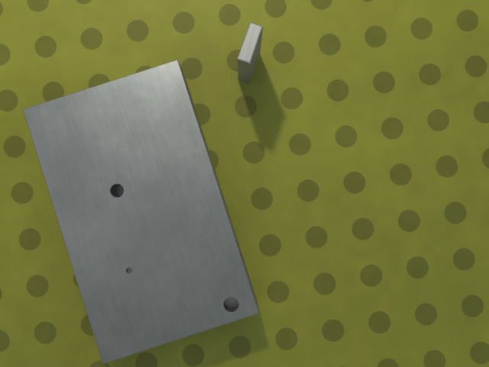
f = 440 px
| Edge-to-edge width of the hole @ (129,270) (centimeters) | 0.5 |
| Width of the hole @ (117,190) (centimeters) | 1.1 |
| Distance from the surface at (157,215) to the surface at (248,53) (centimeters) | 14.6 |
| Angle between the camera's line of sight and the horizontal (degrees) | 89 |
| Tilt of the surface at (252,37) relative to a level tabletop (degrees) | 0 |
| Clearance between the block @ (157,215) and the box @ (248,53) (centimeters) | 4.4 |
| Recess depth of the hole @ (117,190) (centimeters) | 1.7 |
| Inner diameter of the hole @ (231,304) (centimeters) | 1.2 |
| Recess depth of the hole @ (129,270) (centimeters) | 0.3 |
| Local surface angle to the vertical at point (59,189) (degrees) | 90 |
